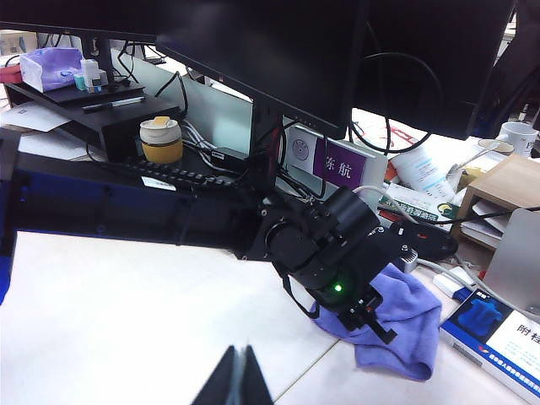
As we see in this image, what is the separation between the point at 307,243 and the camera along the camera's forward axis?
1.261 ft

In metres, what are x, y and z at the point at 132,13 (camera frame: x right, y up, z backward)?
(-0.317, 0.416, -0.856)

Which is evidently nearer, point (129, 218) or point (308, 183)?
point (129, 218)

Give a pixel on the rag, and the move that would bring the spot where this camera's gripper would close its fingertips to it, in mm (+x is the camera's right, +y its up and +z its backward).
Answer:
(409, 324), offset (192, -130, -428)

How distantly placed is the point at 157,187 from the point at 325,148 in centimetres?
45.8

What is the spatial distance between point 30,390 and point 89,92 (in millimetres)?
711

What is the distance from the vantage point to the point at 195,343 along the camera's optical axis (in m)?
0.51

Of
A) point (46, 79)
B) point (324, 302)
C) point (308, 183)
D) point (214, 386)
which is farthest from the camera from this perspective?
point (46, 79)

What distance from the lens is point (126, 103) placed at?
3.013ft

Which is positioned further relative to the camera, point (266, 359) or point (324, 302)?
point (266, 359)

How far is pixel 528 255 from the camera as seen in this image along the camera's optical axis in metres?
0.53

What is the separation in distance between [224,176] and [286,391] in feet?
1.69

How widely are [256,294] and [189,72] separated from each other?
2.243 ft

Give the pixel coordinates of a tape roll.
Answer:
(161, 139)

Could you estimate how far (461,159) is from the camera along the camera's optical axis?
821 mm

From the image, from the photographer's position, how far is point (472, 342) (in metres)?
0.50

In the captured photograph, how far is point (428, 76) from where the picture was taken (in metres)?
0.62

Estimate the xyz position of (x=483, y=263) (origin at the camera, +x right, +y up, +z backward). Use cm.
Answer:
(34.9, -10.4, -64.4)

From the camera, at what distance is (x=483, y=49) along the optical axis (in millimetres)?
554
